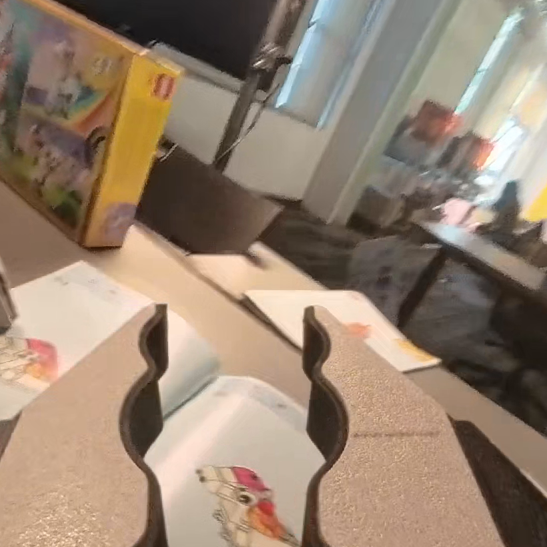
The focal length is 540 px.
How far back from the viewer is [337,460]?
0.273 ft

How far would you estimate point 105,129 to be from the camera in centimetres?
39.3

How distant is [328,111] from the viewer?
5.345 meters

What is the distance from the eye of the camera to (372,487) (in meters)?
0.078

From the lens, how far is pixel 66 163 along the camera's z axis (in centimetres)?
41.6

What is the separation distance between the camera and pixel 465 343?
12.089 feet

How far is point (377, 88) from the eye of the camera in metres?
5.310

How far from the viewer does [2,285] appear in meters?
0.258

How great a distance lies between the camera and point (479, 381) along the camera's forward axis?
2.843 metres
